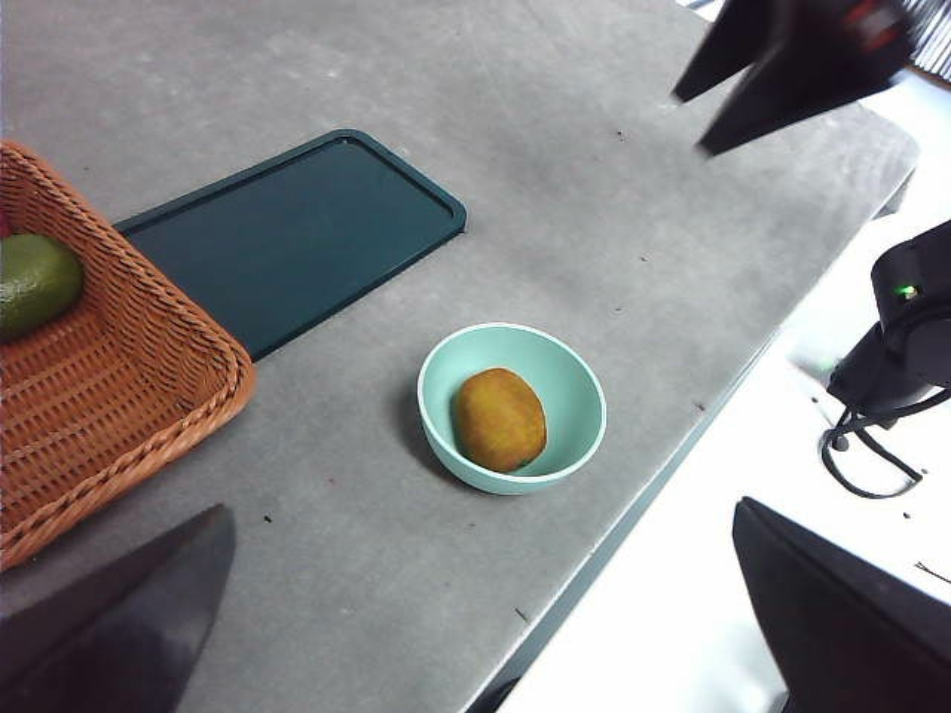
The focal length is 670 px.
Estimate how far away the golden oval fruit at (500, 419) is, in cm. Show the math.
Real span ≈ 5.9 cm
Edges: (455, 435), (541, 406)
Span in pixels = √((541 − 455)² + (435 − 406)²) = 91 px
Depth = focal length × real span / span in pixels = 670 × 5.9 / 91 = 43.4 cm
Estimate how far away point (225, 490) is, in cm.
40.3
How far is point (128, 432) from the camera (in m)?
0.404
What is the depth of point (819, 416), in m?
0.530
